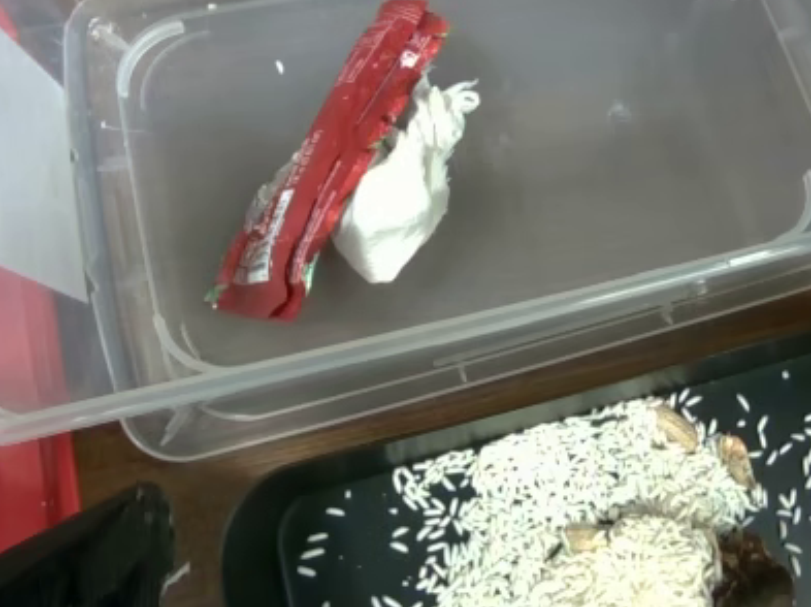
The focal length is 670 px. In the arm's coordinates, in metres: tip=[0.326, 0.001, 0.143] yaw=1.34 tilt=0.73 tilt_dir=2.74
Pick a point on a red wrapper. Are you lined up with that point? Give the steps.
Red wrapper: pixel (296, 211)
Spot straight below the gripper: (431, 489)
Gap right in the picture ~ -0.049 m
Gap up in the picture ~ 0.084 m
Picture right, in the arm's axes = (cos(yaw), sin(yaw)) = (cos(1.34), sin(1.34)) = (0.229, 0.973)
Picture up, in the arm's axes = (-sin(yaw), cos(yaw)) = (-0.973, 0.229)
Move = gap right * picture right + gap up * picture up = -0.049 * (0.229, 0.973) + 0.084 * (-0.973, 0.229) = (-0.093, -0.028) m
Goal = tip + move = (0.326, 0.001) + (-0.093, -0.028) = (0.233, -0.027) m
Distance to move = sqrt((-0.093)**2 + (-0.028)**2) = 0.097 m
Lined up (within 0.02 m)? 0.097 >= 0.02, so no
